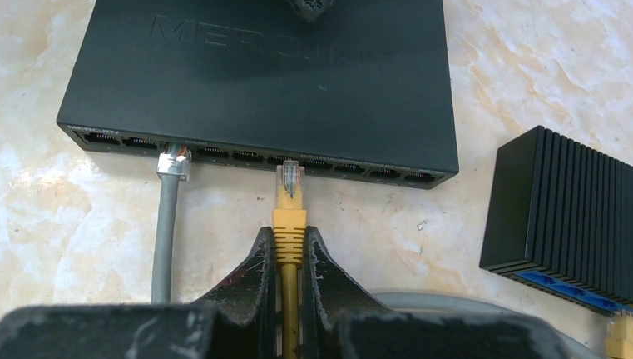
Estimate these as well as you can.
The range from the camera to the spot at <79, 259> is 13.5 cm.
The camera sees the spot at <131, 224> at a depth of 14.3 cm.
Of the spot at <248, 101> and the spot at <396, 354>, the camera is closer to the spot at <396, 354>.
